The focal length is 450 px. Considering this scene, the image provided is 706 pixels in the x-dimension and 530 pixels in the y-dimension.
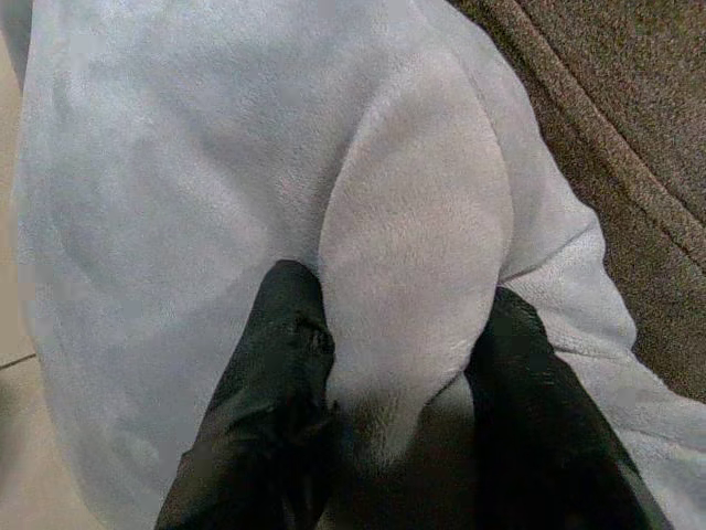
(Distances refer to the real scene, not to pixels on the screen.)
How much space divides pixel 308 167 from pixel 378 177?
0.78 inches

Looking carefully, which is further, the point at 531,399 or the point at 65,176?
the point at 65,176

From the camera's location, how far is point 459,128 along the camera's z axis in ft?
0.241

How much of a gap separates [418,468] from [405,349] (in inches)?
0.67

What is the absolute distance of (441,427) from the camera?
0.214 ft

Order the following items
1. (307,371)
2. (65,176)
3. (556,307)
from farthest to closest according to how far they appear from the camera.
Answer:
1. (65,176)
2. (556,307)
3. (307,371)

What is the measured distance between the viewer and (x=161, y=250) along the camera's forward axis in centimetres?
11.1

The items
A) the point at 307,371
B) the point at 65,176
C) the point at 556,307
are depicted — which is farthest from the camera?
the point at 65,176

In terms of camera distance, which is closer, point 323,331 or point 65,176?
point 323,331

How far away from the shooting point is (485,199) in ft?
0.244

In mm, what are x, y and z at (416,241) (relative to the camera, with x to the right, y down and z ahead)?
(10, -4, 71)

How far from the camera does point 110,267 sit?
0.396ft

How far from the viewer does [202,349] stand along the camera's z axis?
0.361 ft

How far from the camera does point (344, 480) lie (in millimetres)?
65

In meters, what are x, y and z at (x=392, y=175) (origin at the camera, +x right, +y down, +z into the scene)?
(0.006, -0.014, 0.073)

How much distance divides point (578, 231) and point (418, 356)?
60 mm

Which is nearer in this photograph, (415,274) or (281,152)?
(415,274)

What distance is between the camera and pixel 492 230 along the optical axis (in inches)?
2.94

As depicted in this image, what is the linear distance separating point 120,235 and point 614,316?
0.121 meters

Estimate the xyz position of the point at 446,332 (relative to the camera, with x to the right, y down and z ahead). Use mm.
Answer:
(14, 10, 68)

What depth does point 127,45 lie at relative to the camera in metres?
0.109

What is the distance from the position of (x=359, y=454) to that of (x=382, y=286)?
0.025m

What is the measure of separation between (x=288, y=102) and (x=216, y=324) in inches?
2.12
